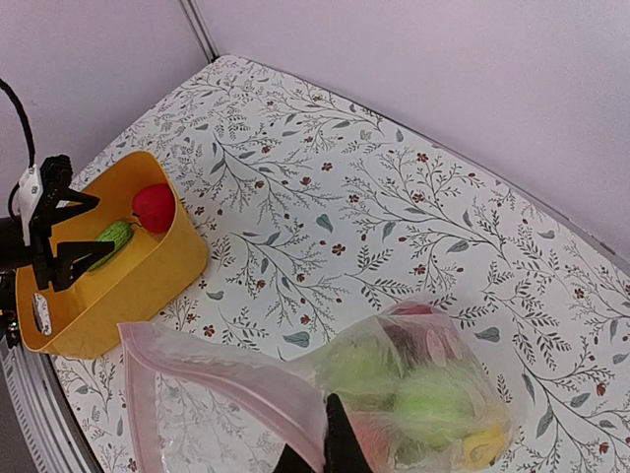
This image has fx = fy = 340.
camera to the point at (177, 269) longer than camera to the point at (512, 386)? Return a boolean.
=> true
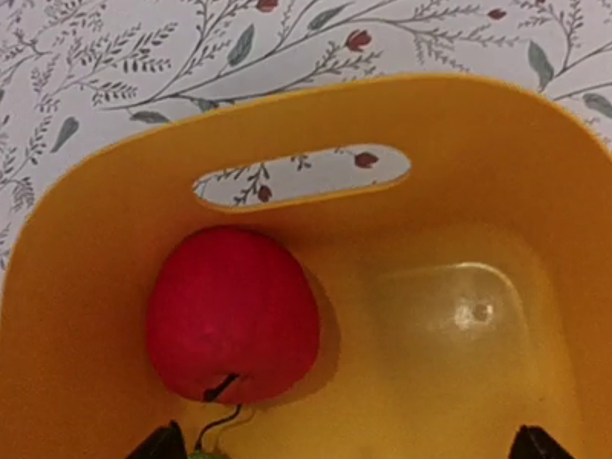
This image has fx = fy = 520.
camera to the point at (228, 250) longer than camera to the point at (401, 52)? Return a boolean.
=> false
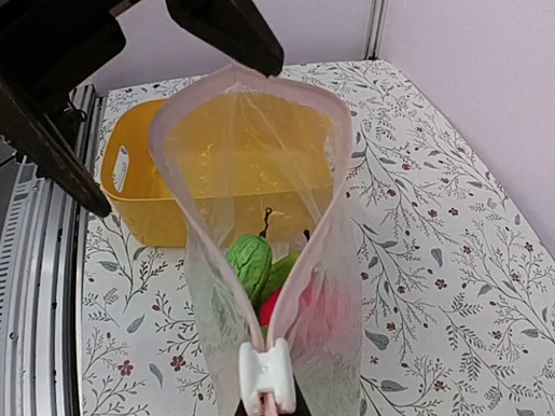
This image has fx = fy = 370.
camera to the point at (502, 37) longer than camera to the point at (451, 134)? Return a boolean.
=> false
